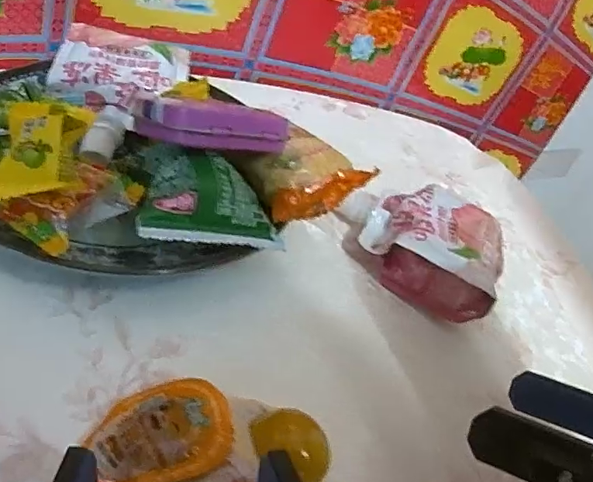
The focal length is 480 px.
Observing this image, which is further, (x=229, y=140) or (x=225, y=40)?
(x=225, y=40)

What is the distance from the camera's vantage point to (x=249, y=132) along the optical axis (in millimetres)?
176

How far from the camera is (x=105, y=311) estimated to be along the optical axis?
0.159 m

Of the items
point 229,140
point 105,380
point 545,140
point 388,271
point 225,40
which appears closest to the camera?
point 105,380

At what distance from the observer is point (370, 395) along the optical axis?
0.184 m

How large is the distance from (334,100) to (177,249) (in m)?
0.243

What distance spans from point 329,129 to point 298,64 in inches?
3.25

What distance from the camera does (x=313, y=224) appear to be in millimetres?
245

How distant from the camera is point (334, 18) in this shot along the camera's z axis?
35.5 cm

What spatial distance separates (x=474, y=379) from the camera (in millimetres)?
219

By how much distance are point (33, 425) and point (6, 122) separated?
11.7 centimetres

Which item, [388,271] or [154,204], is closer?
[154,204]

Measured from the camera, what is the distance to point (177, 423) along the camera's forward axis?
120 millimetres

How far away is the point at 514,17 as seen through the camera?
40.3 cm

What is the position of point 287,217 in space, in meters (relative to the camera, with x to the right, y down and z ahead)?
(-0.003, -0.009, 0.193)

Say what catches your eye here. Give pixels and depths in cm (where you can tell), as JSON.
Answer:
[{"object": "full plate", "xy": [115, 259]}, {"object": "candy bag", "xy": [167, 475], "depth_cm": 10.9}]

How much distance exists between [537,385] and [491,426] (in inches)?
2.76

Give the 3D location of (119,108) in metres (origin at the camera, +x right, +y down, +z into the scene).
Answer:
(-0.081, -0.068, 0.215)
